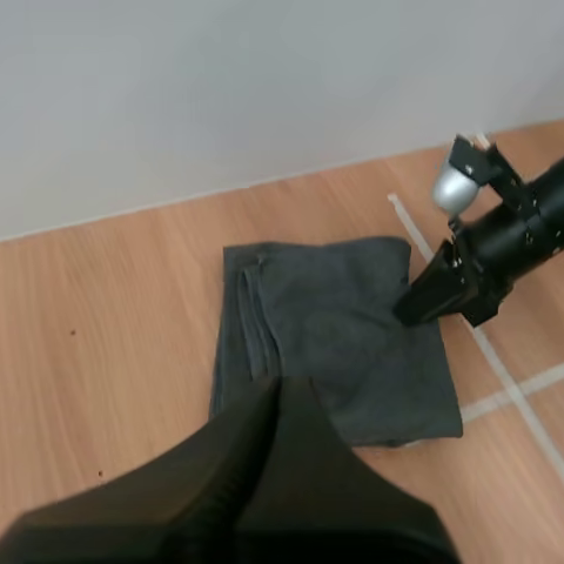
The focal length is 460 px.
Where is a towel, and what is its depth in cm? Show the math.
Pixel: (307, 310)
Edges: (217, 341), (441, 341)
Span in the image = 441 - 217 = 224 px
Actual span ≈ 19.2 cm
Distance = focal length × actual span / span in the image = 460 × 19.2 / 224 = 39.4 cm
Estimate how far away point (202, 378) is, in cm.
37.5
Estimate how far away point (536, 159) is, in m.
0.583
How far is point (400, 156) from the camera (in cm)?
55.1
